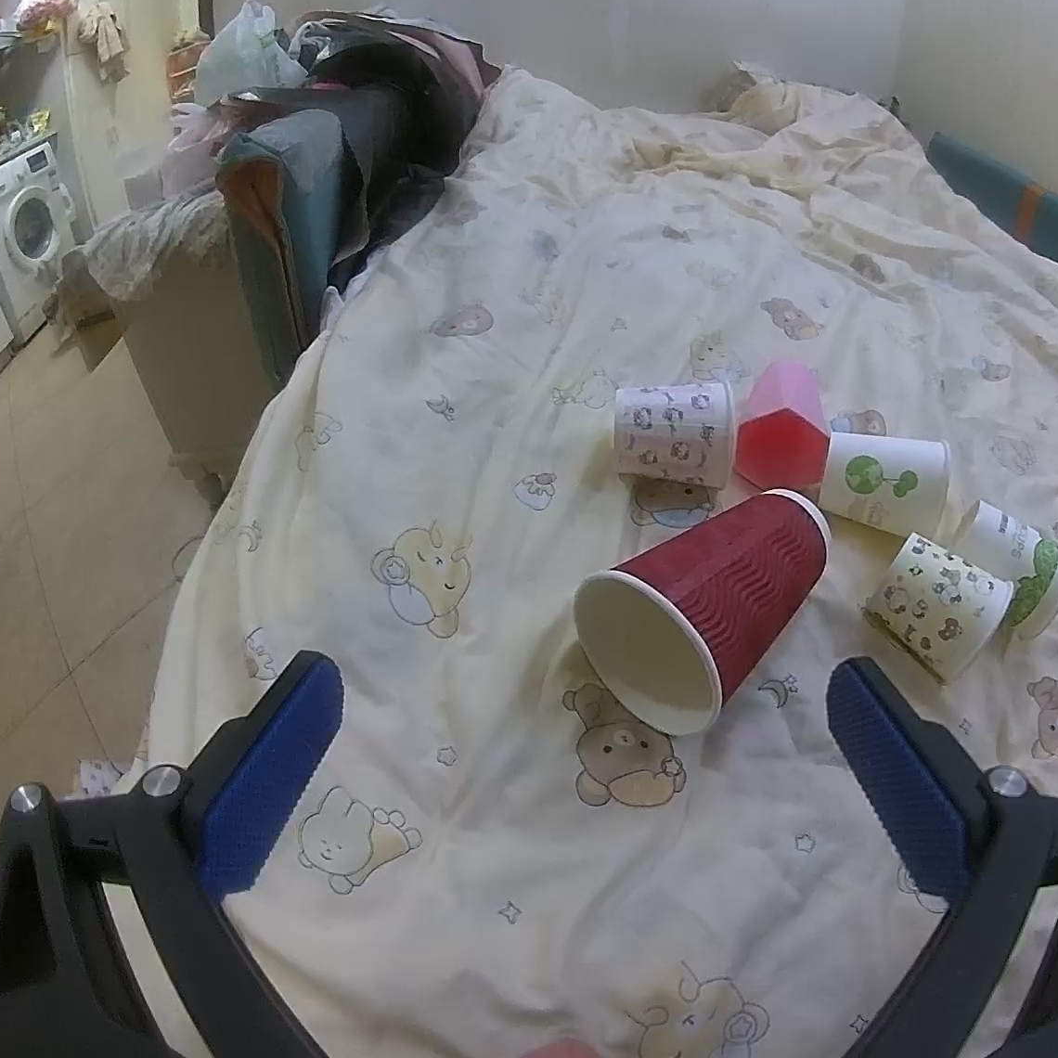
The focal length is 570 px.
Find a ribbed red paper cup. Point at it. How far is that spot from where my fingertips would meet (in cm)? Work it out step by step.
Where the fingertips would meet: at (581, 645), depth ~ 13.1 cm
Ribbed red paper cup: at (674, 626), depth ~ 21.8 cm
Ahead = object depth - fingertip depth = 21.8 - 13.1 = 8.7 cm
Right of the fingertips ~ 3.6 cm
Down from the fingertips ~ 1.6 cm
Distance = sqrt(ahead**2 + right**2 + down**2) = sqrt(8.7**2 + 3.6**2 + 1.6**2) = 9.6 cm
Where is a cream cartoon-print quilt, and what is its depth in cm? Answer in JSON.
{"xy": [504, 865], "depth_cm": 20.0}
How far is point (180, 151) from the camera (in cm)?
57.0
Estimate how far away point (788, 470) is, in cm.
35.7
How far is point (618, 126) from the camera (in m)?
1.09
